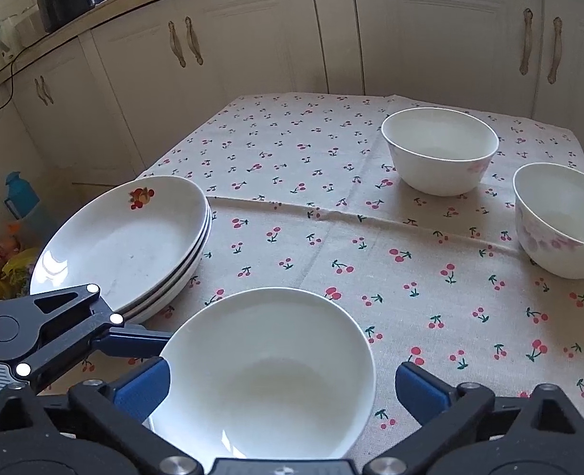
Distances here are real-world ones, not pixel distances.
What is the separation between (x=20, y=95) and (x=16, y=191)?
0.468 metres

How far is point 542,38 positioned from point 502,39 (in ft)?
0.277

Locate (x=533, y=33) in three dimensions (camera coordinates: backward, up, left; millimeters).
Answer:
(-476, 406, -454)

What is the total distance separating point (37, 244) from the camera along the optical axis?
1.317 meters

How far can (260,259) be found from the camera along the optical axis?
11.35 inches

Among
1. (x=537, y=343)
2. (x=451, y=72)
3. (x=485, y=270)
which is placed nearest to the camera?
(x=537, y=343)

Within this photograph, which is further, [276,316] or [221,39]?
[221,39]

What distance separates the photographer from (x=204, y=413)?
0.508ft

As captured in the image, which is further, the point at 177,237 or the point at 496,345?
the point at 177,237

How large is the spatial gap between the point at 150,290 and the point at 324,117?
35.2 cm

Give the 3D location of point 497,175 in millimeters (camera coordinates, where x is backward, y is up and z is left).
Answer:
(-323, 70, -213)

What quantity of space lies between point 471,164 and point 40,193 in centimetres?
176.4

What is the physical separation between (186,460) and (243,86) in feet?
3.003

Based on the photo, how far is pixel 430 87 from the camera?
66.6 cm

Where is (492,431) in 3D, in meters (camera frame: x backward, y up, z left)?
(-0.073, -0.049, -0.054)

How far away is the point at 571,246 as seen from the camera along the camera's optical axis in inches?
7.12

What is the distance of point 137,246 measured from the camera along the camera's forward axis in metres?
0.315

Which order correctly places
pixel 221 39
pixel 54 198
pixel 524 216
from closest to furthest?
pixel 524 216
pixel 221 39
pixel 54 198

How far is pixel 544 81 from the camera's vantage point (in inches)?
20.57

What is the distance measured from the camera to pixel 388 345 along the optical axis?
209 millimetres

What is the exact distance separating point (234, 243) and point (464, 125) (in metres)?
0.254

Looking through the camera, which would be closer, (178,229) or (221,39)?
(178,229)

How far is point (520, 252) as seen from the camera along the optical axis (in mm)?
242
